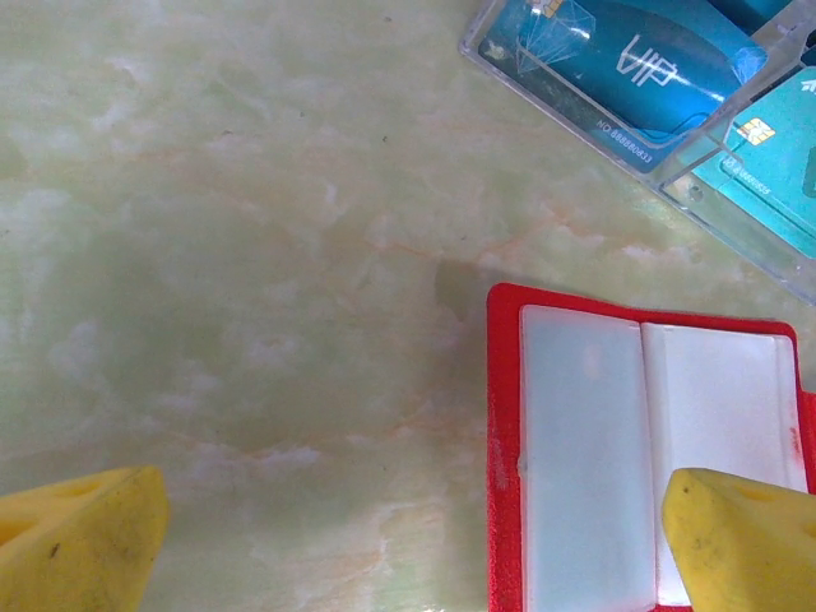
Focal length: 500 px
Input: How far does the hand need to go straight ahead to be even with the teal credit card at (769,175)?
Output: 0.137 meters
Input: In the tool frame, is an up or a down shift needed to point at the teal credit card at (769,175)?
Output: Up
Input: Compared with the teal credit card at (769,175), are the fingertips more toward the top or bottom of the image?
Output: Bottom
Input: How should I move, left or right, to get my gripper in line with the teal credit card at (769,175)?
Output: Right
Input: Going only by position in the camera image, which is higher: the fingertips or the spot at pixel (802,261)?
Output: The spot at pixel (802,261)
